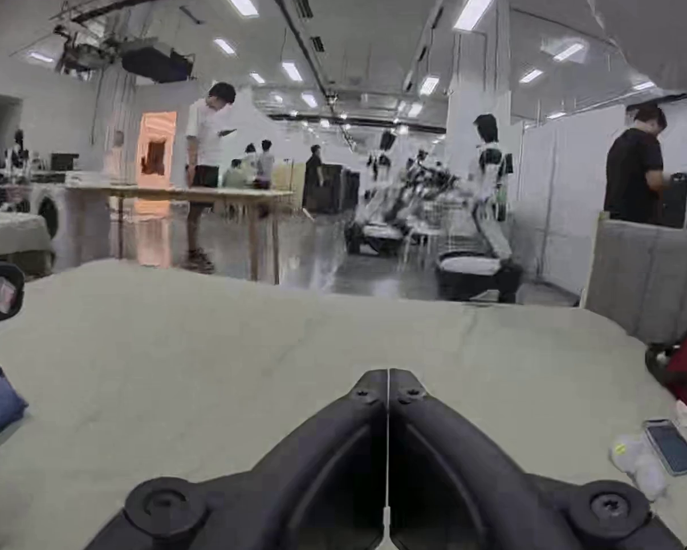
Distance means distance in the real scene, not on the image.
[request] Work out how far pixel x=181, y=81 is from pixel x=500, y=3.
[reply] About 714.7cm.
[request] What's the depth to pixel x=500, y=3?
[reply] Roughly 427.1cm.
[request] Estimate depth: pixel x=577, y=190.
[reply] Depth: 238.5cm.
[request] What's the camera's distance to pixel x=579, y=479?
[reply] Pixel x=579, y=479 sits about 30.8cm away.
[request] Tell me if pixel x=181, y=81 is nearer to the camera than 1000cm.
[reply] yes
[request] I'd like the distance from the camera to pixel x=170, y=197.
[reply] Looks like 187.0cm.
